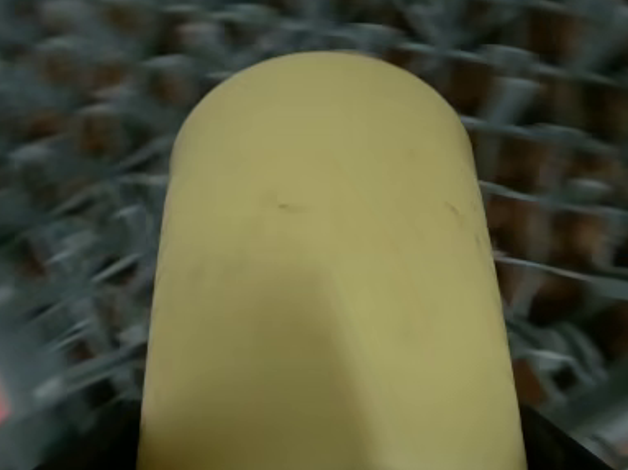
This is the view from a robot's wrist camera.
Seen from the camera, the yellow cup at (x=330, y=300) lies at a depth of 0.074 meters.
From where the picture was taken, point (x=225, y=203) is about 0.086 meters away.
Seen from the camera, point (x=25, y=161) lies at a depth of 0.352 meters.
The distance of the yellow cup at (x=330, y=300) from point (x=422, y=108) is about 0.045 meters.
